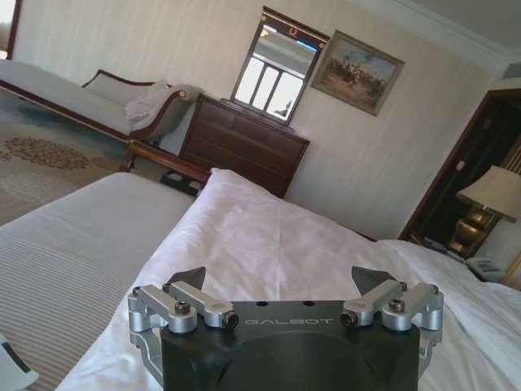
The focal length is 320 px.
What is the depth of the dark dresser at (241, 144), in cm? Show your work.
Real span ≈ 112.4 cm
Edge pixels: (191, 125), (297, 165)
Apparent span = sqrt((297 - 191)^2 + (165 - 125)^2) = 113 px
Distance from the camera = focal length * real span / apparent span = 320 * 112.4 / 113 = 318.3 cm
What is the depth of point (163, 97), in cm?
283.3
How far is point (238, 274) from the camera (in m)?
0.875
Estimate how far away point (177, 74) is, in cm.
344.9
